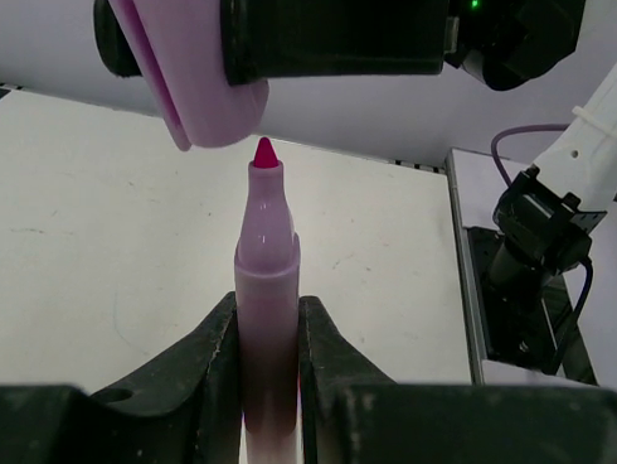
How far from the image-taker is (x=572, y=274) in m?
0.62

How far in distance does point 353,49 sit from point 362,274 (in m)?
0.46

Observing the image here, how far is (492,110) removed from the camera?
2.422 ft

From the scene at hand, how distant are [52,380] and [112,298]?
0.10m

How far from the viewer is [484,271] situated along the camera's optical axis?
0.57 meters

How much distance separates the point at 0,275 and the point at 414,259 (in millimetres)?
443

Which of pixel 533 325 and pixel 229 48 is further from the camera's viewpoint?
pixel 533 325

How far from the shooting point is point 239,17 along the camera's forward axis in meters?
0.07

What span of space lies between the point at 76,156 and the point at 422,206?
0.46 meters

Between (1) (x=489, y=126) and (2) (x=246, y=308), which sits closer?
(2) (x=246, y=308)

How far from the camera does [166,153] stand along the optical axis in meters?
0.67

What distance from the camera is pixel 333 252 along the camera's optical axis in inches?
22.49

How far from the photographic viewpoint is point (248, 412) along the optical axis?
9.6 centimetres

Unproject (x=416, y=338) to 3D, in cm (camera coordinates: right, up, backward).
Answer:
(10.8, -10.7, -49.6)

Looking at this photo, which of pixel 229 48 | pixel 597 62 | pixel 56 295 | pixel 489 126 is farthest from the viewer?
pixel 489 126

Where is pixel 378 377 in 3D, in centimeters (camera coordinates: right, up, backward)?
(1.2, -2.4, -8.2)

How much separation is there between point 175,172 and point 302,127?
0.777ft

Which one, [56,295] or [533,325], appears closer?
[56,295]

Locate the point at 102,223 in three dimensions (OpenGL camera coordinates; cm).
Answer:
(-23.1, 0.9, -54.5)

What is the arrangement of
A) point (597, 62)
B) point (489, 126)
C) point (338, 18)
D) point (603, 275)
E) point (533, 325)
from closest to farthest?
point (338, 18), point (533, 325), point (603, 275), point (597, 62), point (489, 126)

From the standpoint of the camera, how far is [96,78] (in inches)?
30.40

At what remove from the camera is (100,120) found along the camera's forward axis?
2.304 feet

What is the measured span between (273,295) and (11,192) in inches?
22.32
